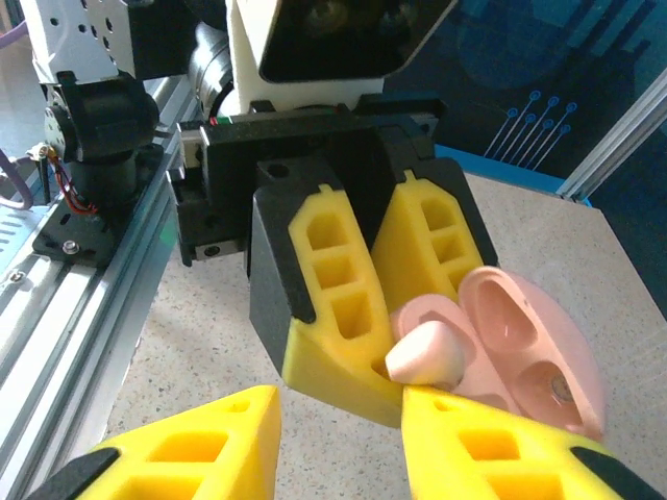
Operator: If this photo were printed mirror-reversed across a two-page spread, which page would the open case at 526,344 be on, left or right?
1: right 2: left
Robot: 2
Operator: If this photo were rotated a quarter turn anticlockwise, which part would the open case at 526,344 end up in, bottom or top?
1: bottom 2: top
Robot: 2
